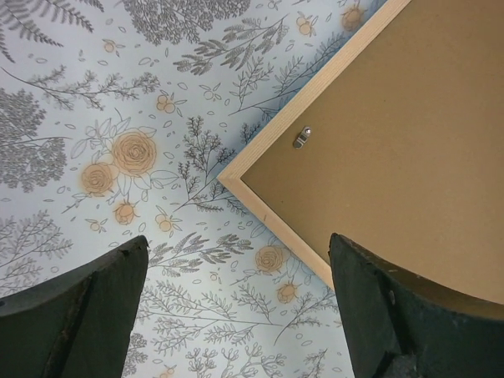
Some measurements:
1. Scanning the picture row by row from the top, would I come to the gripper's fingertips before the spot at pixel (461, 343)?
Yes.
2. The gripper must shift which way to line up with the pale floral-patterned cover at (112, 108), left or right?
Left!
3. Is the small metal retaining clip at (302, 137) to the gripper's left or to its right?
I'm going with right.
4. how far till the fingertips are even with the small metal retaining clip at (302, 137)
About 0.152 m.
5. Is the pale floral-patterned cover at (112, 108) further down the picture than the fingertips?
No.
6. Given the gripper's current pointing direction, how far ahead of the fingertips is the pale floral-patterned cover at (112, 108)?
0.169 m along the approach axis.
